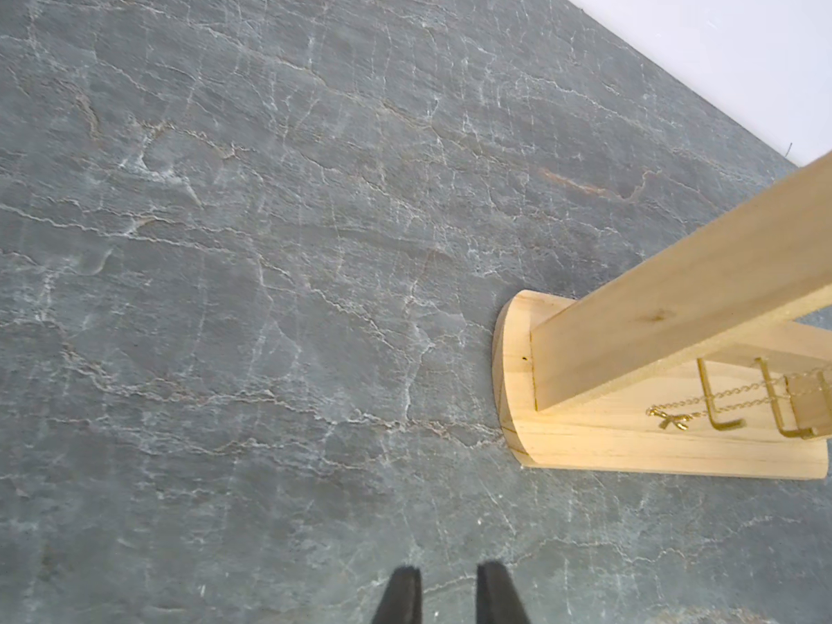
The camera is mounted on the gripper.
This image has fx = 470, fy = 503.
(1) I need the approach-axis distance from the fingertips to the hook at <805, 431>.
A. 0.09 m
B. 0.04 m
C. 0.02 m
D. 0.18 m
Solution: D
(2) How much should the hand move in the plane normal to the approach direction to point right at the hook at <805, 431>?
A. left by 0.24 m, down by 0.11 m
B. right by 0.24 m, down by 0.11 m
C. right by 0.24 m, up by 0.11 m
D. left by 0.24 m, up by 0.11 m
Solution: B
